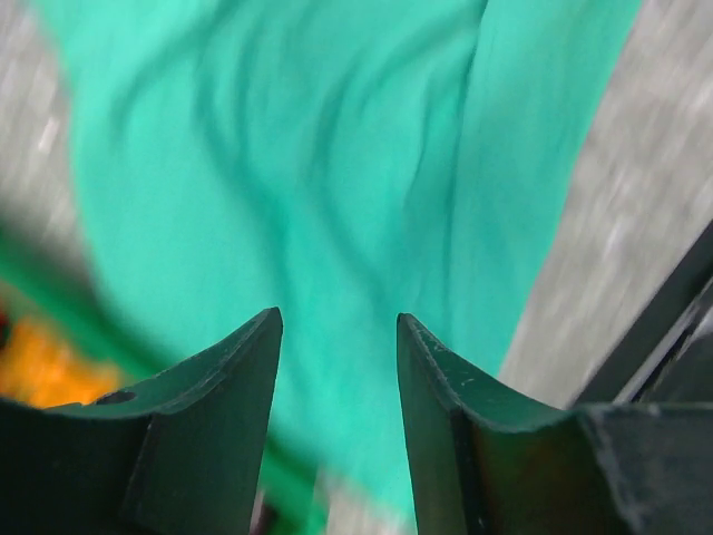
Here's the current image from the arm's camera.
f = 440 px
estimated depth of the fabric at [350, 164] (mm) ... 300
